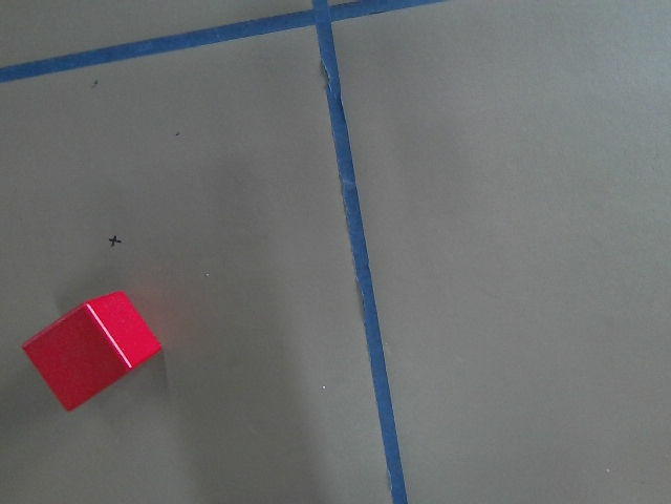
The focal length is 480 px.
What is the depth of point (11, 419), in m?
0.342
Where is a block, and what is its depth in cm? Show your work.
Location: (99, 341)
Edges: (69, 313), (115, 381)
Apparent size = √((115 − 69)² + (381 − 313)²) = 82 px
True size ≈ 4.8 cm
Distance from the camera = focal length × true size ÷ apparent size = 480 × 4.8 ÷ 82 = 28.1 cm
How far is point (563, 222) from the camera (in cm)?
32.4
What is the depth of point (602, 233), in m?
0.324
